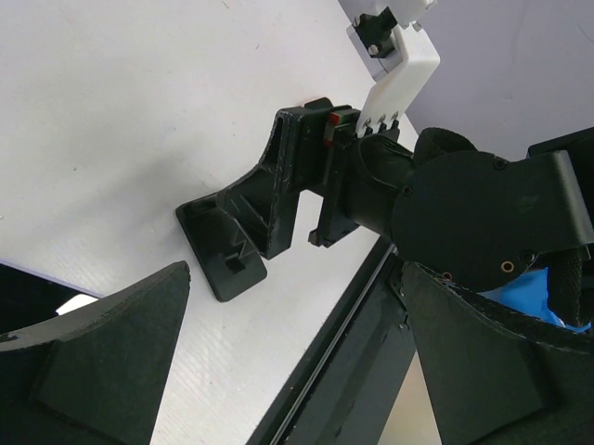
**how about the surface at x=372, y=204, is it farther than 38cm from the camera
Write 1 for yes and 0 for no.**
0

